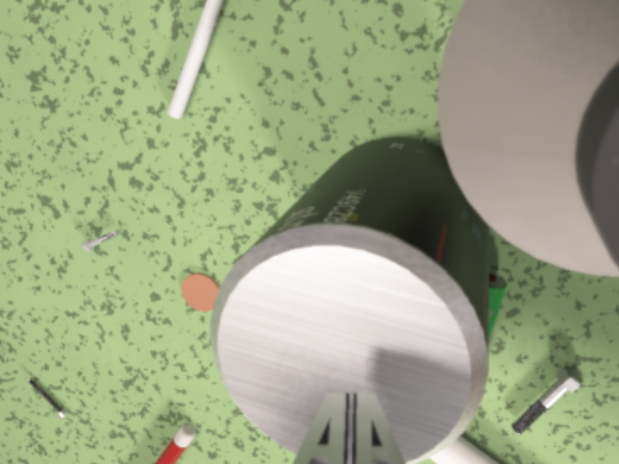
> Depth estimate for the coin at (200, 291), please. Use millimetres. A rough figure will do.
287 mm.
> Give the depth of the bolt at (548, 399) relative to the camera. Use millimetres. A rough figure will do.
249 mm.
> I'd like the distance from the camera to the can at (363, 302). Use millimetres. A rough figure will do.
140 mm.
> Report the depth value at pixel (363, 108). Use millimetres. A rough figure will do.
234 mm.
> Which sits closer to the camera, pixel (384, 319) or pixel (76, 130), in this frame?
Pixel (384, 319).
